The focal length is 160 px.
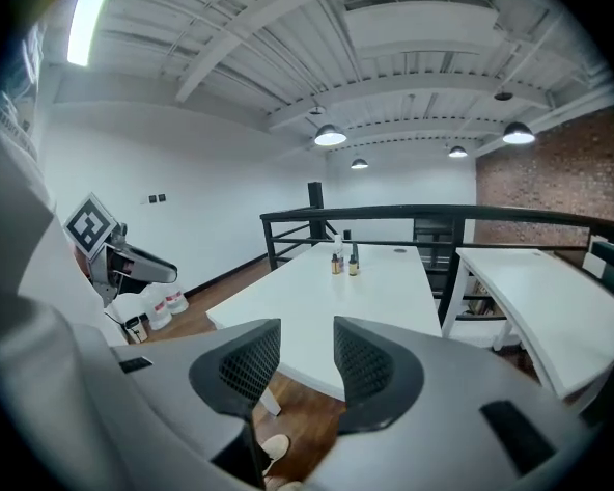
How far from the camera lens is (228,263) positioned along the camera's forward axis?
2505 millimetres

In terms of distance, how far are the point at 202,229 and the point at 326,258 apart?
2.111 metres

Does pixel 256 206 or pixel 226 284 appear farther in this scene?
pixel 256 206

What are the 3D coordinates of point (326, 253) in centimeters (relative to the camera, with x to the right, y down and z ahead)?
(10.5, 4.5, 84.9)

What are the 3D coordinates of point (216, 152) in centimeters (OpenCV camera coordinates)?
(-144.9, -146.7, 205.5)

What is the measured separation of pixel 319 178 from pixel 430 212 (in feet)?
15.891

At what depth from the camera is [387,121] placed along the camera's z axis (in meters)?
3.164

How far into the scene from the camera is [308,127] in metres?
3.487

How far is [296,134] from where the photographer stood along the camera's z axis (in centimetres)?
374.3

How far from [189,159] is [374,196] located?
18.465 feet

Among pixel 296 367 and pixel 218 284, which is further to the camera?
pixel 218 284

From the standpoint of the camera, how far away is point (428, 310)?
32.6cm

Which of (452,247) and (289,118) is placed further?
(289,118)

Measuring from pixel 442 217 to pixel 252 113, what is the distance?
3538 millimetres

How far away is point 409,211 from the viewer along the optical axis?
2.591ft

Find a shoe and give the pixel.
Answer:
(274, 447)

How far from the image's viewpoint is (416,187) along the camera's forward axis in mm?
4620

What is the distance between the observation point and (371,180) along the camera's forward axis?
208.84 inches
